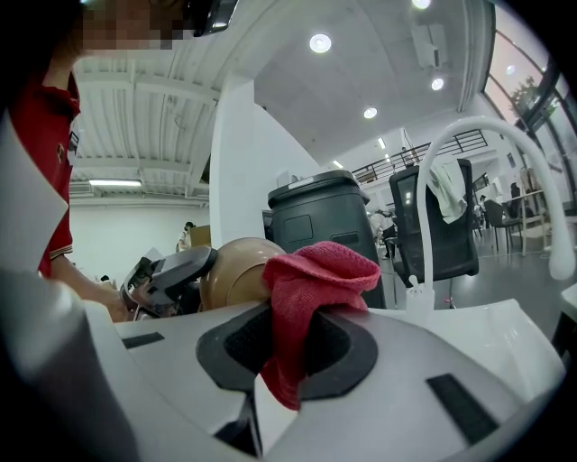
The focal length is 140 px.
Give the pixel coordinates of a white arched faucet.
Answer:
(535,155)

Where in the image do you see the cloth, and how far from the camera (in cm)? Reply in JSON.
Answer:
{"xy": [310, 283], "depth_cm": 8.5}

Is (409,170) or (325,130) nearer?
(409,170)

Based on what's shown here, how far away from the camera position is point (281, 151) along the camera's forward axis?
93.75 inches

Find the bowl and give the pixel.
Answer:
[237,270]

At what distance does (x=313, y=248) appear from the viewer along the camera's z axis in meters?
0.095

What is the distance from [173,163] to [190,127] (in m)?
1.037

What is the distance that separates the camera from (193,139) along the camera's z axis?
1825mm

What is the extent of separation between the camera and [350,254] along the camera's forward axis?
91 mm

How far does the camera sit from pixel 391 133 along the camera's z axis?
383.1cm

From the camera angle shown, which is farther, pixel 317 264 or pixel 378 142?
pixel 378 142

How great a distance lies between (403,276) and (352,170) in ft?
19.743

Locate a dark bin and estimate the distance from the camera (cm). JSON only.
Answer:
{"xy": [324, 212], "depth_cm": 65.2}

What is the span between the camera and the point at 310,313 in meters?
0.080

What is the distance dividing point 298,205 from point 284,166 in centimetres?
189.5

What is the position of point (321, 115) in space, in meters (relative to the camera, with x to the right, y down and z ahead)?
(0.966, -3.628, 3.501)

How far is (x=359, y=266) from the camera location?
0.089 metres

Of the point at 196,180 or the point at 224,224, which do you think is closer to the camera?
the point at 224,224

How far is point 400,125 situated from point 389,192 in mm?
2674

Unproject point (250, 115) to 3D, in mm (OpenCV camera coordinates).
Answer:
(-316, -888, 857)

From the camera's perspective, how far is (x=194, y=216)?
347.8 cm
